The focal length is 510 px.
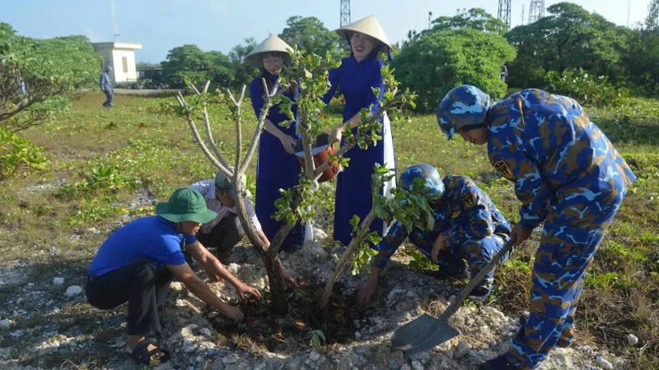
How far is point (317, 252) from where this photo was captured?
3908 mm

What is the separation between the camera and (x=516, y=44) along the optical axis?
61.7 feet

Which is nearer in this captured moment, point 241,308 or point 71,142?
point 241,308

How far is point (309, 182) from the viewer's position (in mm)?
2803

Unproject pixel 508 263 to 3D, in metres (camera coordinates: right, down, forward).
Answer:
(1.24, 0.55, 3.56)

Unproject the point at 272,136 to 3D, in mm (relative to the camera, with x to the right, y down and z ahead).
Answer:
(-440, -376, 3941)

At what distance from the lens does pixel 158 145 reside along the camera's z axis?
8977 millimetres

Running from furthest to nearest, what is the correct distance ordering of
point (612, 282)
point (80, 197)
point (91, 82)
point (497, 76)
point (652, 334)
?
1. point (497, 76)
2. point (91, 82)
3. point (80, 197)
4. point (612, 282)
5. point (652, 334)

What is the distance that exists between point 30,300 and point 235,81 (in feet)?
75.0

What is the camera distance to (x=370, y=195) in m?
3.92

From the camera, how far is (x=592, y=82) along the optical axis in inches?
549

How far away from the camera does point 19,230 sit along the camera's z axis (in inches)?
187

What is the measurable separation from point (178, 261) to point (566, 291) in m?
1.99

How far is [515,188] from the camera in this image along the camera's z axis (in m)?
2.40

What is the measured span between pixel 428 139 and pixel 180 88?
22680 millimetres

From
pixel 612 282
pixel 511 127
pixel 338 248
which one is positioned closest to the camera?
pixel 511 127

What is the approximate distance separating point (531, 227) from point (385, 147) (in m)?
1.45

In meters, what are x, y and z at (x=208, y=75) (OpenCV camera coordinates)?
(-6.22, -5.66, 26.44)

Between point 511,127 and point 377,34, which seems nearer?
point 511,127

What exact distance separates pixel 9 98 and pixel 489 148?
6378 millimetres

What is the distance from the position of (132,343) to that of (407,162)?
484 centimetres

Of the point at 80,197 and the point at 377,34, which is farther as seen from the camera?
the point at 80,197

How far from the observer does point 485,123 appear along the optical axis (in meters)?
2.40
